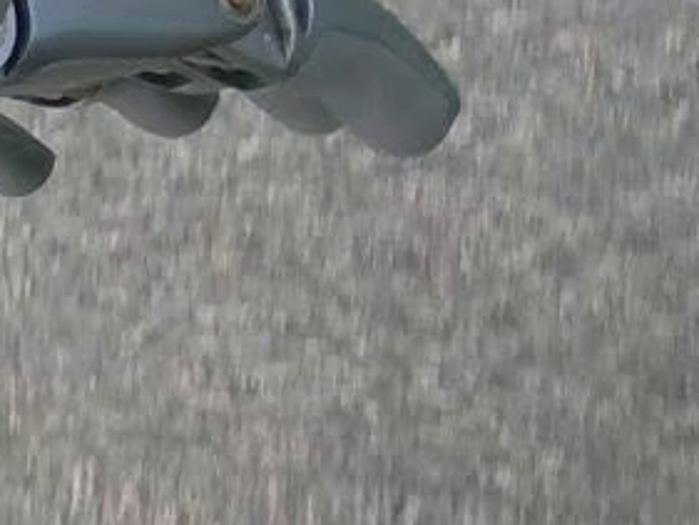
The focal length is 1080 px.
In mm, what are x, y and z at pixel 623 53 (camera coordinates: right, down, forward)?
(126, -97, 555)

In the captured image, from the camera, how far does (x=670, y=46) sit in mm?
548

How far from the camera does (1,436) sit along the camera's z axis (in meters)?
0.645

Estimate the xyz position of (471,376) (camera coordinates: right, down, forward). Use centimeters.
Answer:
(5.8, 5.8, 55.3)

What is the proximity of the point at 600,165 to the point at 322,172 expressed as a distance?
14.3cm

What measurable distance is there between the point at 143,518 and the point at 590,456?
0.248 m

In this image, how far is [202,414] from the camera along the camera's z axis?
600 millimetres

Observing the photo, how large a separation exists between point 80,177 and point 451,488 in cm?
29.4

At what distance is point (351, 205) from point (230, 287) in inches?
3.23

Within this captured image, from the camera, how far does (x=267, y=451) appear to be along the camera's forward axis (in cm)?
58.2

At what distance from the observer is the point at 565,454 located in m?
0.531

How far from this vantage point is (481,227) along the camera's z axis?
56.4cm

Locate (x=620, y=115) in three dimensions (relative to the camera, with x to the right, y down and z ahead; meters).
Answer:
(0.125, -0.067, 0.550)

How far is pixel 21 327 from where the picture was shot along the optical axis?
654 mm

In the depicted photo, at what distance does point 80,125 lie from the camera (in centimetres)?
66.1

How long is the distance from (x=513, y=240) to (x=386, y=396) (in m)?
0.100

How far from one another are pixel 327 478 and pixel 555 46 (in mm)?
245

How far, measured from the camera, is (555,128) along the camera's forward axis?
0.560 metres
